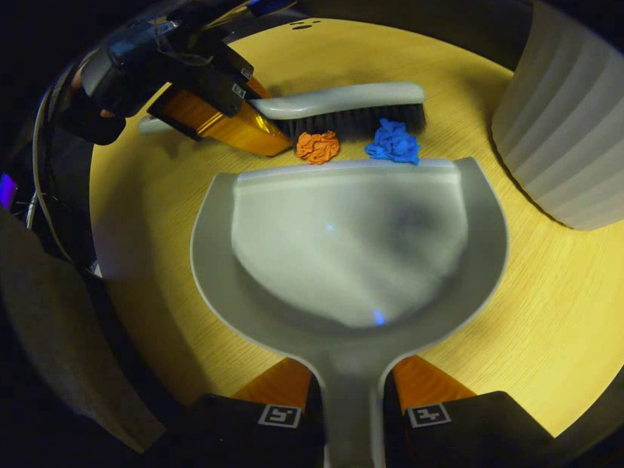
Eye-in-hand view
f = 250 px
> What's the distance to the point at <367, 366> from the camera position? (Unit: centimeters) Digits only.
10.3
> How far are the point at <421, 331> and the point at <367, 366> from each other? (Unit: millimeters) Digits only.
41
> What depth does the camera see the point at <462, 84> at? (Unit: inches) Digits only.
8.4
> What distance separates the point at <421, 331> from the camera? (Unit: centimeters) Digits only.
11.9
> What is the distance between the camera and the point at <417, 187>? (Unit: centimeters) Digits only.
16.8
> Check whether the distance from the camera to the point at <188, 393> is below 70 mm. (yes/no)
No.
